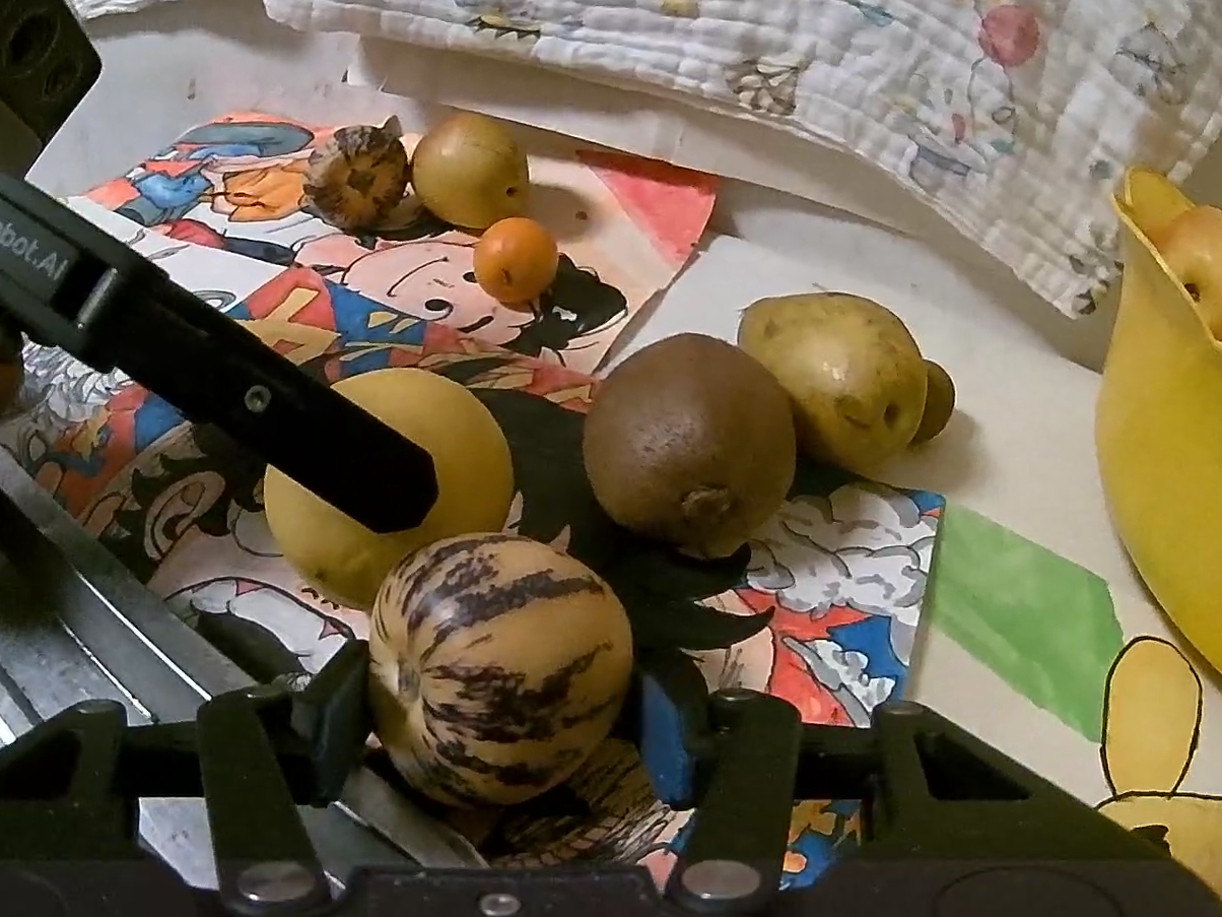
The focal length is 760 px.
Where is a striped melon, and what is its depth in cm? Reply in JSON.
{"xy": [499, 643], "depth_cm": 11.1}
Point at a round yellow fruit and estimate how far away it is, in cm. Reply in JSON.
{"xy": [431, 409], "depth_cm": 16.9}
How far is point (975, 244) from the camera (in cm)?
27.5
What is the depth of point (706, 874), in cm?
5.5
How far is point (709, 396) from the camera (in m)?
0.179
